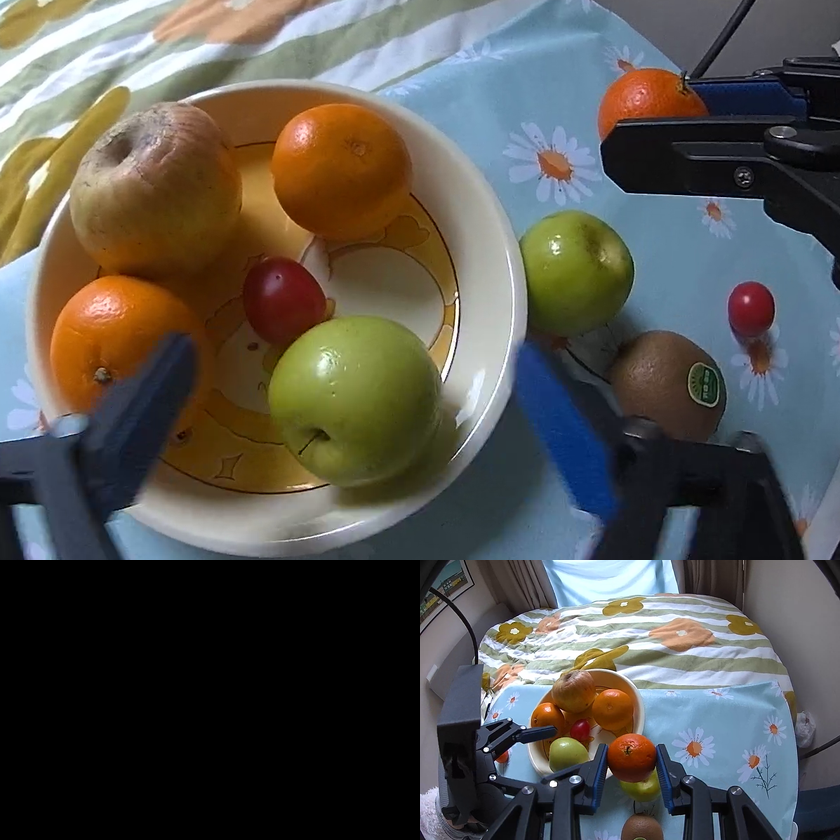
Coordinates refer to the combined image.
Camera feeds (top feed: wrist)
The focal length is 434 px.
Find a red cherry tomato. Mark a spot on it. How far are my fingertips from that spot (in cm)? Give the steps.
Where the fingertips would meet: pixel (357, 332), depth: about 13.1 cm
Red cherry tomato: pixel (282, 299), depth: about 15.0 cm
Forward = object depth - fingertip depth = 15.0 - 13.1 = 1.9 cm
Right of the fingertips: about -2.6 cm
Down from the fingertips: about -0.6 cm
Straight-line distance = sqrt(forward^2 + right^2 + down^2) = sqrt(1.9^2 + (-2.6)^2 + (-0.6)^2) = 3.3 cm
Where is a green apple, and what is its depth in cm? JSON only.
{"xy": [357, 401], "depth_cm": 10.3}
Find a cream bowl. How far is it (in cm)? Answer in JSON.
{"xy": [489, 225], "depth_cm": 16.7}
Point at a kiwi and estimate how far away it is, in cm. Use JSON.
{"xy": [669, 382], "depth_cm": 12.9}
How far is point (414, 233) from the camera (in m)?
0.192
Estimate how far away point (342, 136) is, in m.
0.161
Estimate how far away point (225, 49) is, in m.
0.523
